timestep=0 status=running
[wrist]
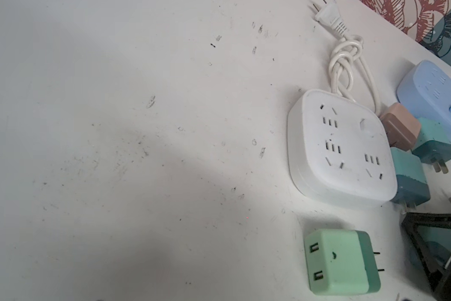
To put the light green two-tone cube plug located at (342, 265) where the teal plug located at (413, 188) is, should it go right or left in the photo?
right
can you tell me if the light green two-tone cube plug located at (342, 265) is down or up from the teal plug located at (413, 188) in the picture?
down
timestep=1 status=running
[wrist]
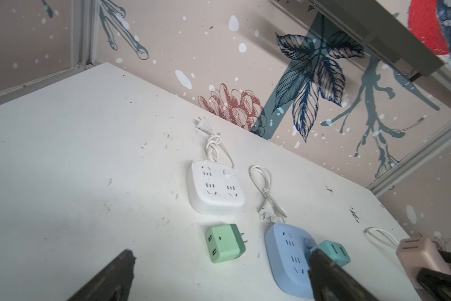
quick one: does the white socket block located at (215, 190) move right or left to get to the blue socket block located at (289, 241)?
right
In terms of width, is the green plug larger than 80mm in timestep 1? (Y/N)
N
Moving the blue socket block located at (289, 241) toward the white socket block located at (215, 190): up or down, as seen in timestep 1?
up
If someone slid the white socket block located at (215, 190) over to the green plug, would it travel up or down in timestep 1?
down
